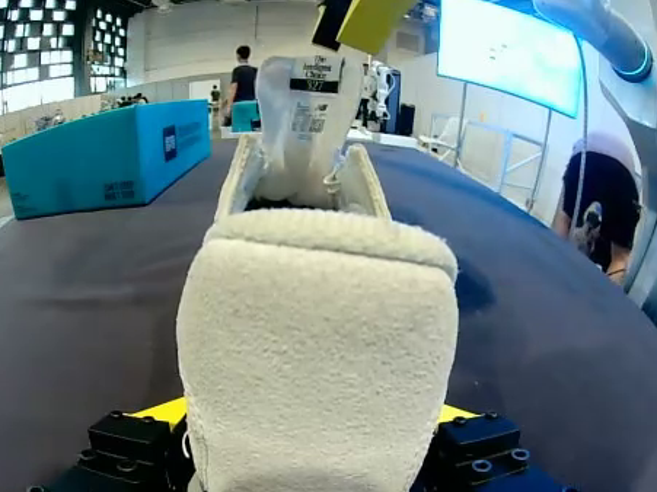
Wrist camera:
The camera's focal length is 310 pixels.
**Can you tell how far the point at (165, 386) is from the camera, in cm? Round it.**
Around 13 centimeters.

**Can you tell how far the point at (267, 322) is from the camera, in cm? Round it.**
Around 5 centimeters.

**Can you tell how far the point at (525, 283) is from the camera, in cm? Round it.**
Around 27 centimeters.

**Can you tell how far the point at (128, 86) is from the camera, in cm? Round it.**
Around 494 centimeters.

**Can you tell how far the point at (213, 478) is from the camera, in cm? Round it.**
Around 5 centimeters.

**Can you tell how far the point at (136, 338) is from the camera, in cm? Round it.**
Around 16 centimeters.

